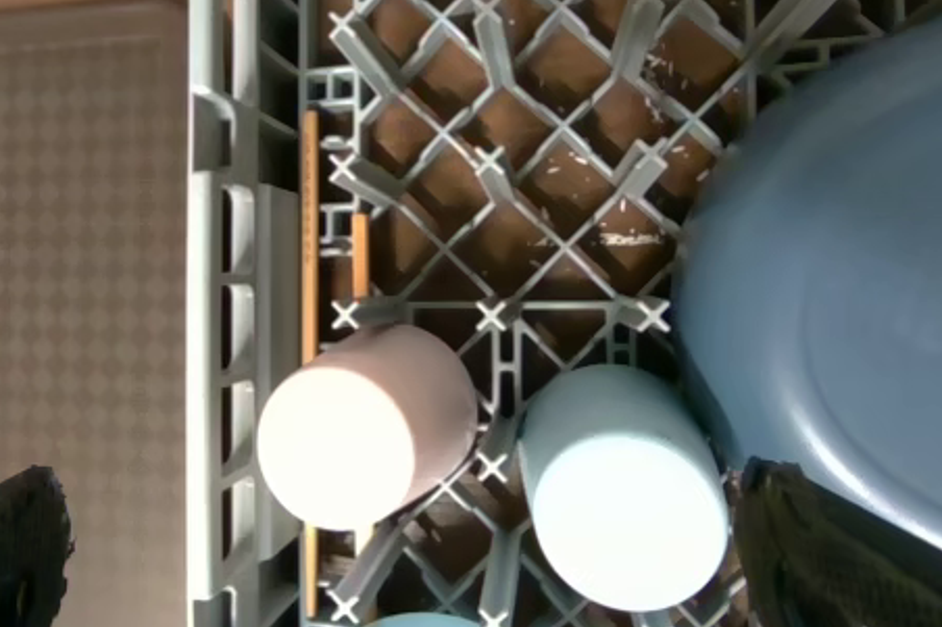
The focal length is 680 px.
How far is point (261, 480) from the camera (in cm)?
28.5
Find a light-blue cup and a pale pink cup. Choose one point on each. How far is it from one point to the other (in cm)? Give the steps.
Light-blue cup: pixel (624, 484), depth ≈ 20.5 cm
Pale pink cup: pixel (361, 423), depth ≈ 22.4 cm
Difference in the image plane ≈ 8.2 cm
Depth difference = 22.4 - 20.5 = 1.9 cm
Straight-line distance = √(difference in the image plane² + depth difference²) = √(8.2² + 1.9²) = 8.4 cm
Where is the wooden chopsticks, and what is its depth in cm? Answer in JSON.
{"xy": [307, 236], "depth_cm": 32.1}
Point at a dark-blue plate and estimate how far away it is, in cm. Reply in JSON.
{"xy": [895, 301], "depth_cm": 19.4}
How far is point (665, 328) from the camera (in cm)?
26.0
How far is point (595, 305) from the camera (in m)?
0.297
